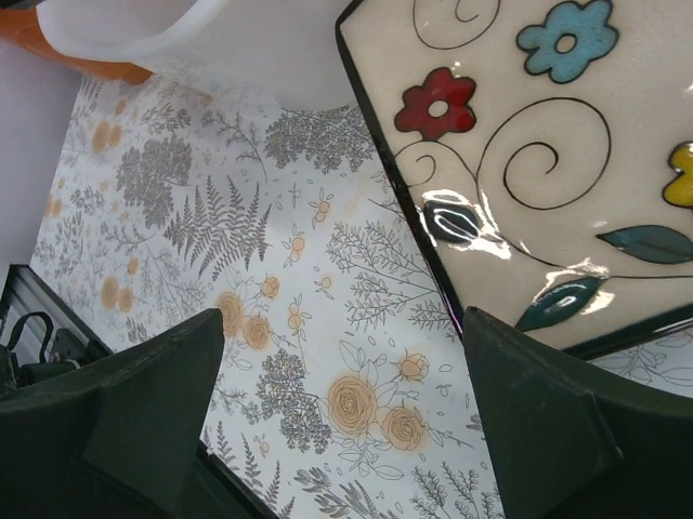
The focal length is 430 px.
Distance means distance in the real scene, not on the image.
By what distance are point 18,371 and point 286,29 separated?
46.9 centimetres

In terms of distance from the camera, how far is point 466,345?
147 mm

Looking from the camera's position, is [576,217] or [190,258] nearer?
[576,217]

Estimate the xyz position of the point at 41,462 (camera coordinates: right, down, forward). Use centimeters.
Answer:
(-4.4, 2.9, 6.1)

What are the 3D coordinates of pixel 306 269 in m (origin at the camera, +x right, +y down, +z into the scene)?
(-0.031, 0.004, 0.329)

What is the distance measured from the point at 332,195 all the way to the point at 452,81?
143 mm

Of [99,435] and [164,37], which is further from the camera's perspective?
[164,37]

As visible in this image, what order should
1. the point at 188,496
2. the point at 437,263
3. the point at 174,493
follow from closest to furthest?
the point at 174,493, the point at 437,263, the point at 188,496

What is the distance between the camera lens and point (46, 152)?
64.7 centimetres

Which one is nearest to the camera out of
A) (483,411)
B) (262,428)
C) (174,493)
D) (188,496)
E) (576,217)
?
(174,493)

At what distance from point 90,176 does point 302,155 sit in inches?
15.06

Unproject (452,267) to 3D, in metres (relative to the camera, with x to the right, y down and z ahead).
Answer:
(0.045, 0.001, 0.181)

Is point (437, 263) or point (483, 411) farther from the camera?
point (437, 263)

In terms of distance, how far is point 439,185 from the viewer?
0.191 m

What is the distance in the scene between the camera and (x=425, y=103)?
0.203 meters

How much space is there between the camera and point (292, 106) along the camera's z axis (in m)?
0.340

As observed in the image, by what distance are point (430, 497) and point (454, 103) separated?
8.74 inches

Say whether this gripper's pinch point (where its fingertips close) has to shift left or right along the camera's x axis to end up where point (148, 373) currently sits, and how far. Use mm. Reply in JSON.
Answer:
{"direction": "left", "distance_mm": 42}

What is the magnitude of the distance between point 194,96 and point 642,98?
0.416 meters

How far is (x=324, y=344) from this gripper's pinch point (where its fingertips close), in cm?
16.8

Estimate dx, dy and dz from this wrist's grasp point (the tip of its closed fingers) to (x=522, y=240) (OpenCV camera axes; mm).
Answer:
(72, -29, 22)

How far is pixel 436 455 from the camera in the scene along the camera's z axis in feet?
0.833

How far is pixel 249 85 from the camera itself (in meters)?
0.281

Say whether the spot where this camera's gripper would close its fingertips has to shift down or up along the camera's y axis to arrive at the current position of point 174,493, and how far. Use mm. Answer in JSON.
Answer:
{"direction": "down", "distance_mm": 40}

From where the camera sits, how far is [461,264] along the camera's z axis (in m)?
0.179

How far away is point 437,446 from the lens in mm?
254

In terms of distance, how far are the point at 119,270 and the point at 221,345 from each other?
0.411 meters
